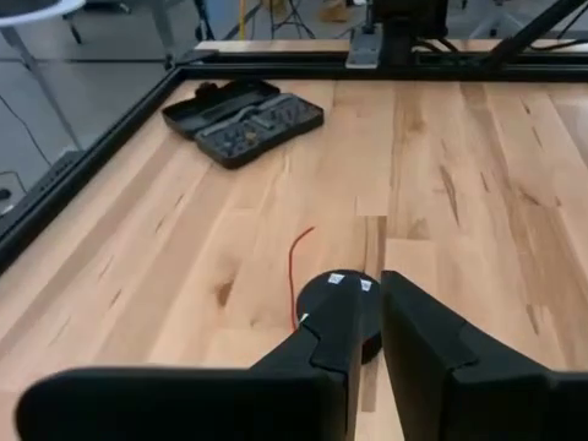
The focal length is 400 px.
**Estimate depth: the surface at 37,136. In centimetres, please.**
about 228.9 centimetres

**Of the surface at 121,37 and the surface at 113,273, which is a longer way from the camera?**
the surface at 121,37

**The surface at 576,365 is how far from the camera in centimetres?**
about 26.4 centimetres

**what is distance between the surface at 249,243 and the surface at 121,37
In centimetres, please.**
about 354.8 centimetres

